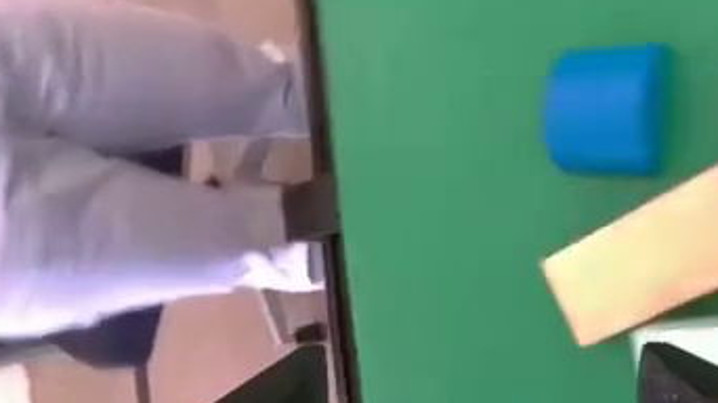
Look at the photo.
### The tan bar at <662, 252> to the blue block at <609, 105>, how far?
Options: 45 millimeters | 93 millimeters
45 millimeters

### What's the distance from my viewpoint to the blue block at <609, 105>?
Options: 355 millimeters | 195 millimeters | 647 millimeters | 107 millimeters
195 millimeters

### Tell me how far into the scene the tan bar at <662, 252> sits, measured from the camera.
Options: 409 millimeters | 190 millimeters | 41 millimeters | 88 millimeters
190 millimeters

